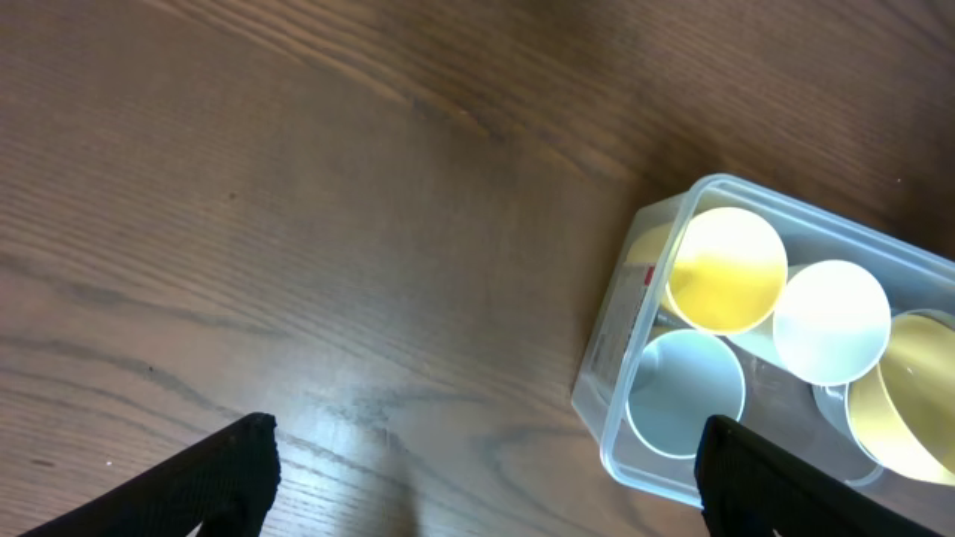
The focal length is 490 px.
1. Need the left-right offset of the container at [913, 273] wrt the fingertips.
26.8 centimeters right, roughly.
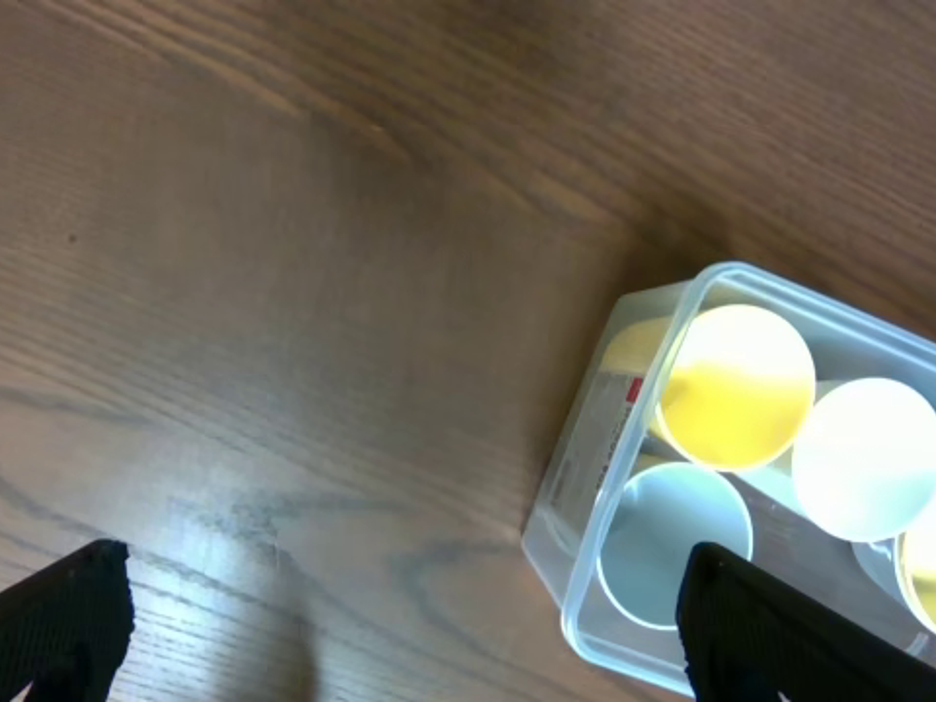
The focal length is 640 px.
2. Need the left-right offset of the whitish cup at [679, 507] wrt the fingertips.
12.9 centimeters right, roughly.
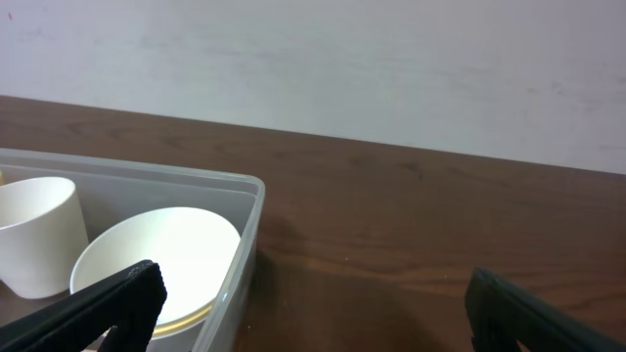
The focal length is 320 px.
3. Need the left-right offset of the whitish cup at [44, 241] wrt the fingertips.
20.5 centimeters left, roughly.
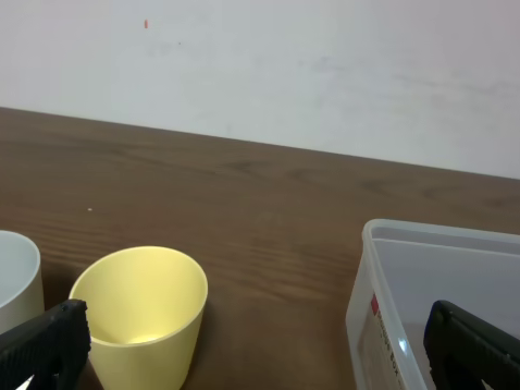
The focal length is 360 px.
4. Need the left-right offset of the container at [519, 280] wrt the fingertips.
22.3 centimeters right, roughly.
